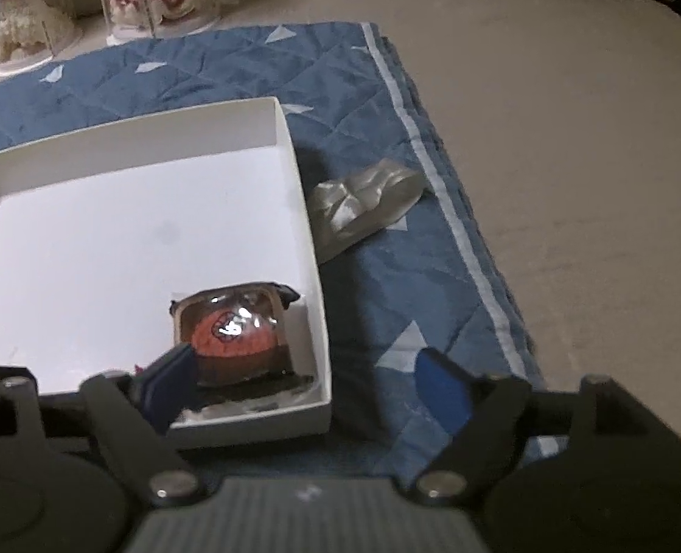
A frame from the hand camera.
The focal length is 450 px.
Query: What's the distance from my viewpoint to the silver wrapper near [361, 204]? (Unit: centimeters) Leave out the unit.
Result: 33.3
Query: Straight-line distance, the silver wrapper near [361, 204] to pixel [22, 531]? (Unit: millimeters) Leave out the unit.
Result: 310
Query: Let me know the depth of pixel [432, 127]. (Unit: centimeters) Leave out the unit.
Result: 44.3
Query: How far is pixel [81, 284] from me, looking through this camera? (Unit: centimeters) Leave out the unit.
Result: 30.8
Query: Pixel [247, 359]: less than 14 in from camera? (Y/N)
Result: Y.
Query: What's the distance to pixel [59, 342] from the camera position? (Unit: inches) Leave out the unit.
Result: 10.9
